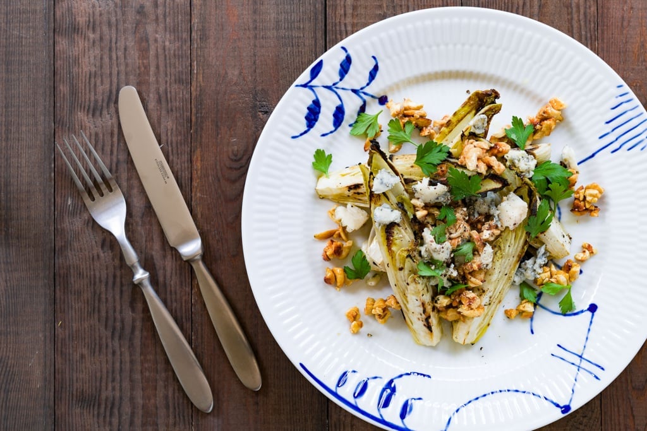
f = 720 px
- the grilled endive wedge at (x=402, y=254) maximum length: 12.2 centimetres
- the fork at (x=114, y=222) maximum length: 20.0 centimetres
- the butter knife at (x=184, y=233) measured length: 20.8 centimetres
